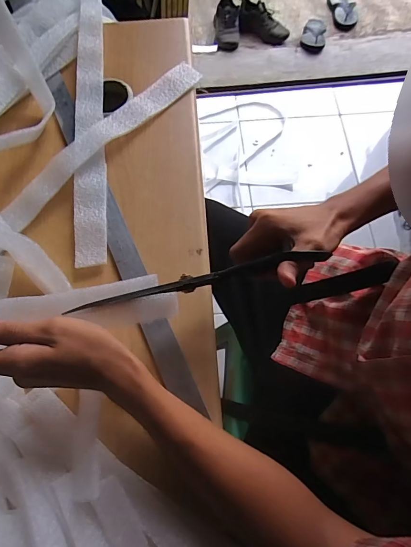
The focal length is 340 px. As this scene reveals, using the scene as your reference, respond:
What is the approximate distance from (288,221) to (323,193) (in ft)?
3.623

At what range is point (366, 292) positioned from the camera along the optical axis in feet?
1.391

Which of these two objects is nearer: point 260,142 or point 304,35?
point 260,142

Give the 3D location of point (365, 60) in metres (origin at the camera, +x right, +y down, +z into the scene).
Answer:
(0.644, -0.887, 1.667)

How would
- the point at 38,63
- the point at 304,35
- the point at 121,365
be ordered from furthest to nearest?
1. the point at 304,35
2. the point at 38,63
3. the point at 121,365

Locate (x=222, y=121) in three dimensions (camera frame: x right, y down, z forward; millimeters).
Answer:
(41, -591, 1440)

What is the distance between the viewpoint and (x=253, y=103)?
1.503 metres

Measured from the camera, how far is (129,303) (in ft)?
0.957

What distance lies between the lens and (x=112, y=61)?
0.495 metres

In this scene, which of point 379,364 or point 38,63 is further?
point 38,63

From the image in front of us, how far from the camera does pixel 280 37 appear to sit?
1668mm

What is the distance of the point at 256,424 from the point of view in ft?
1.653

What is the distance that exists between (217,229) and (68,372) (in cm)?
46.6

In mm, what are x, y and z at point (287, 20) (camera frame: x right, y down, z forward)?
(336, -1141, 1743)

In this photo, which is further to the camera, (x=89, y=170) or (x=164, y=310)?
(x=89, y=170)

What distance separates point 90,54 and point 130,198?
23.2 cm

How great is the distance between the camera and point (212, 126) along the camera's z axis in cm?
142.1

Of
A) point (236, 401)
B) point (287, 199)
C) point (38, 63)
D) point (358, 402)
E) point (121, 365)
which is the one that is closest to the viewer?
point (121, 365)

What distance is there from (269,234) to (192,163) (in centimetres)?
16.6

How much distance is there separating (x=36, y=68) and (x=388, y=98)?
1.511 m

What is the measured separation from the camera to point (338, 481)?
1.314 ft

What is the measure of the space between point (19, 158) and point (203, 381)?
1.181ft

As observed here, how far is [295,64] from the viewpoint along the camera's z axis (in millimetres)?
1618
